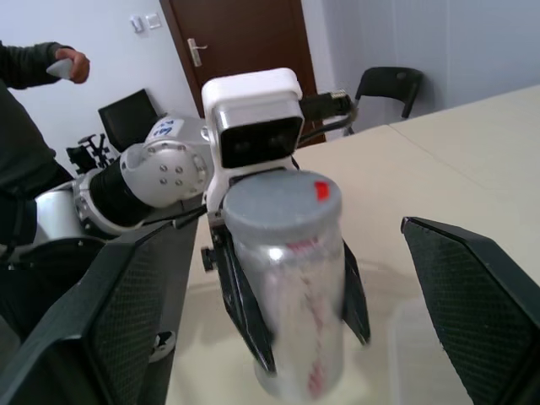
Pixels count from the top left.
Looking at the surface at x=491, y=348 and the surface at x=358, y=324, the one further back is the surface at x=358, y=324.
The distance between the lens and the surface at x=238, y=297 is 14.5 centimeters.
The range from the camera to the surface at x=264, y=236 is 12.1 centimeters.
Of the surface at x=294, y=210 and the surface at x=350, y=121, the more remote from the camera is the surface at x=350, y=121.
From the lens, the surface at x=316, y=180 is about 14.2 centimeters away.
